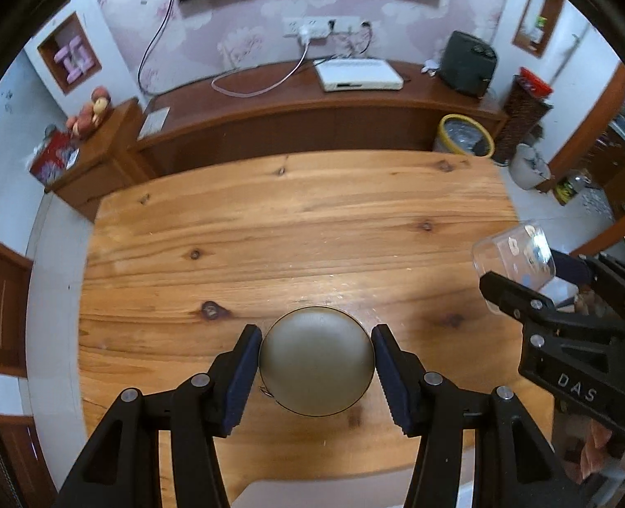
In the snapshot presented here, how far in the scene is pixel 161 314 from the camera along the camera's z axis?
0.239 meters

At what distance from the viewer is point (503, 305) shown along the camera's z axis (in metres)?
0.109

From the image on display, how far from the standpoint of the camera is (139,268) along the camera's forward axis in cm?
26.0

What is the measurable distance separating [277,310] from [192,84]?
1.225 m

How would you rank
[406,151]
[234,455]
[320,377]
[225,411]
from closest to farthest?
[225,411] < [320,377] < [234,455] < [406,151]

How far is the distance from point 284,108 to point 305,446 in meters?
0.935

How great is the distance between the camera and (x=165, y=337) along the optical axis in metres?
0.229

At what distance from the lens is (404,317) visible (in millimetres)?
235

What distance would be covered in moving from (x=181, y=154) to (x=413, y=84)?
1.036m

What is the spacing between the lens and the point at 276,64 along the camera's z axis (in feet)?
3.015

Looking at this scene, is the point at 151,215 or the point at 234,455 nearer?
the point at 234,455

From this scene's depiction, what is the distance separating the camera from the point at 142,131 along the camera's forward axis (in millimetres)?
801

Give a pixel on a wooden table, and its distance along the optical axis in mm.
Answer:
[297, 246], 265 mm

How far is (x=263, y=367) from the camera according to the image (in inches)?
3.83

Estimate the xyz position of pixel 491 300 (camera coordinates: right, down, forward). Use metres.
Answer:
(0.105, 0.026, 0.120)

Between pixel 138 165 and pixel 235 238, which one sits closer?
pixel 235 238

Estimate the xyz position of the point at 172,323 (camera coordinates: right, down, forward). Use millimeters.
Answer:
(-150, 73, 235)

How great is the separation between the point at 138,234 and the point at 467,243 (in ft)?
1.362
